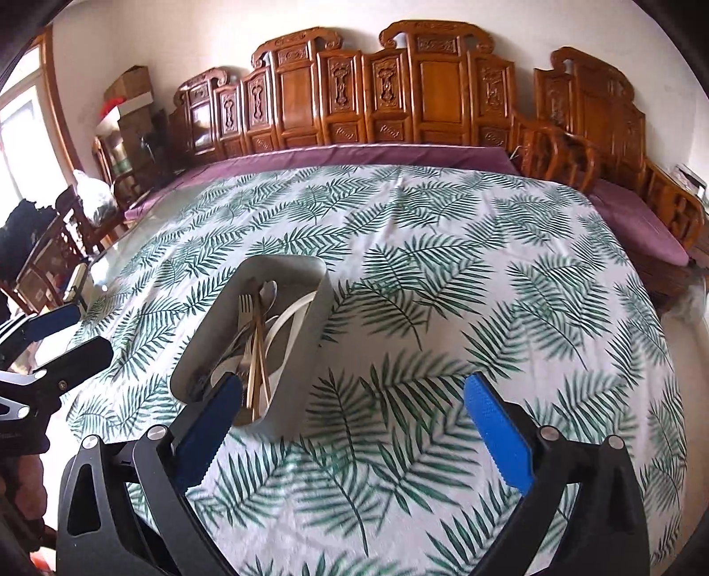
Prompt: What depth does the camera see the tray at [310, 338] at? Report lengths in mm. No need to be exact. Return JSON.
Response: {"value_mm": 276}

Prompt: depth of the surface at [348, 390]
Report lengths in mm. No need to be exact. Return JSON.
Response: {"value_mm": 256}

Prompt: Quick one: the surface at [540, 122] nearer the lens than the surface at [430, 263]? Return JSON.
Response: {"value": false}

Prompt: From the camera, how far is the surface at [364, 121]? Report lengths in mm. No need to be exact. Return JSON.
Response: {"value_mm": 1134}

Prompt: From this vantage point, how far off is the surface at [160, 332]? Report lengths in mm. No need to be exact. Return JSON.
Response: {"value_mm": 341}

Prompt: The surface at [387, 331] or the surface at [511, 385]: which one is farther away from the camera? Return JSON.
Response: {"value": "surface at [387, 331]"}

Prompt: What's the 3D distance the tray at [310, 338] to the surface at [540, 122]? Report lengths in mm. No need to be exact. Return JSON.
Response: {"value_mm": 933}

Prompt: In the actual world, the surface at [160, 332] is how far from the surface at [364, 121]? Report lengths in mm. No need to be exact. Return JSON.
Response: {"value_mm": 1222}

